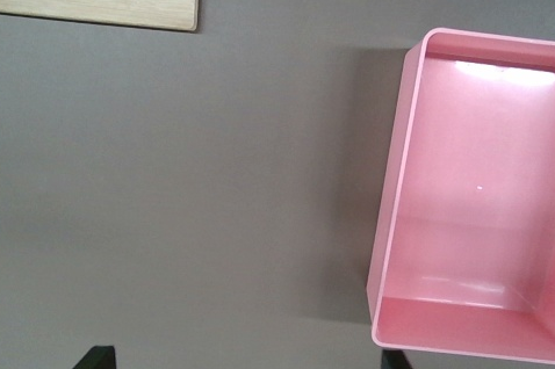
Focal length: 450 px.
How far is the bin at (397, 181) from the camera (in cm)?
45.1
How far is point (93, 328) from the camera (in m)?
0.59
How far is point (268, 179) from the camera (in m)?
0.53
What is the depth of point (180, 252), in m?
0.56
